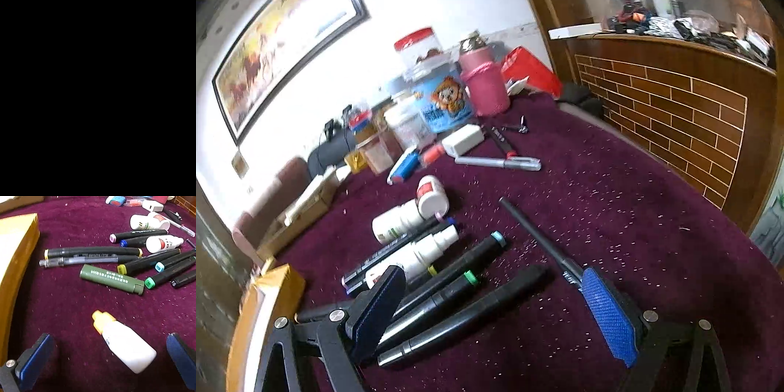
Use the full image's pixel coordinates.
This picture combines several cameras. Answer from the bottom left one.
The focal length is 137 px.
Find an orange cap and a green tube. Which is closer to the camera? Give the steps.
Orange cap: pixel (103, 321), depth ≈ 12.4 cm
Green tube: pixel (112, 279), depth ≈ 16.2 cm
Compare the depths: 12.4 < 16.2
Closer: orange cap
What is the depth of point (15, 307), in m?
0.132
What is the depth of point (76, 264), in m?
0.182
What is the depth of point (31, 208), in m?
0.285
